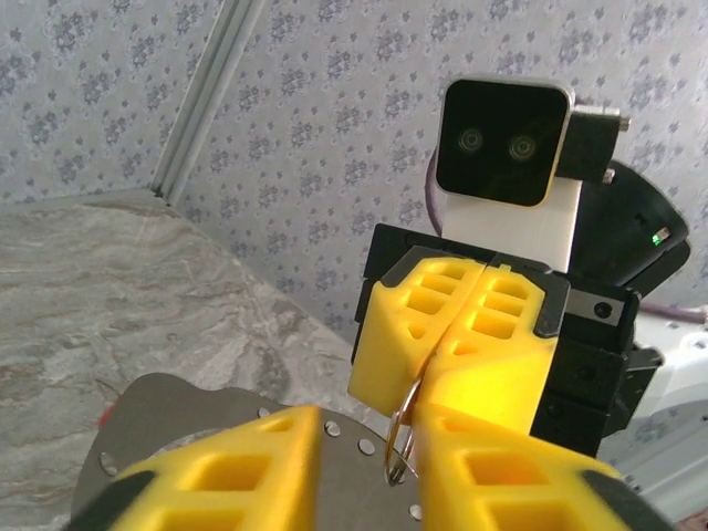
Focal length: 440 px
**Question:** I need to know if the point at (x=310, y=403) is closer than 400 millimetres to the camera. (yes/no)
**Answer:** No.

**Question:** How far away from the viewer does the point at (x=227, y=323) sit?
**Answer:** Roughly 607 millimetres.

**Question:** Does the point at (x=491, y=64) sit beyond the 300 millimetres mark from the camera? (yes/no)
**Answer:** Yes.

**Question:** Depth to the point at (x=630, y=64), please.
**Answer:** Roughly 587 millimetres.

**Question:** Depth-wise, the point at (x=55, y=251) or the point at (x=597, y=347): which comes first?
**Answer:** The point at (x=597, y=347).

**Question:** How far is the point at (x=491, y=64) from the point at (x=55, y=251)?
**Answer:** Roughly 649 millimetres.

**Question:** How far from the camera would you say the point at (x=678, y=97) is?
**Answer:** Roughly 581 millimetres.

